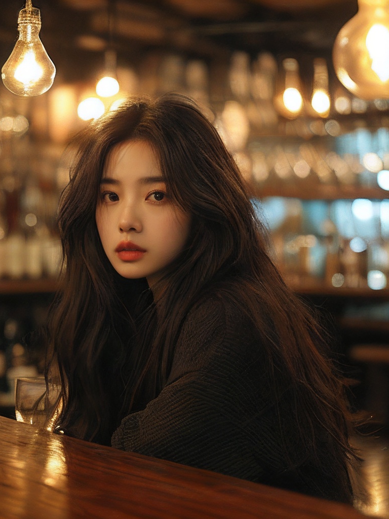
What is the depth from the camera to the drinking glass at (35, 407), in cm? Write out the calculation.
Edges: (41, 376), (41, 429)
Real size across the view ≈ 8.7 cm
Size in pixels = 429 - 376 = 53 px
Focal length ≈ 790 px
Depth = focal length · real size / size in pixels = 790 · 8.7 / 53 = 129.7 cm
